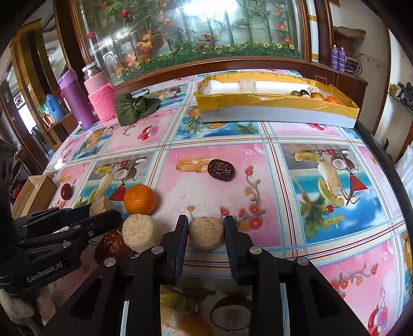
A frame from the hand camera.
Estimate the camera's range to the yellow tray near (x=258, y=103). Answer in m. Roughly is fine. around 0.20 m
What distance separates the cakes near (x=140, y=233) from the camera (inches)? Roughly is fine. around 4 in
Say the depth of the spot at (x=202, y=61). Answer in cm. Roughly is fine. around 92 cm
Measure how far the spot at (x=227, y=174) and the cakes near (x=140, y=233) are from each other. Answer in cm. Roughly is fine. around 9 cm
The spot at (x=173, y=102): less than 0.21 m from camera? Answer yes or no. no
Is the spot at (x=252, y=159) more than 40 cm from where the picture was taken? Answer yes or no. no
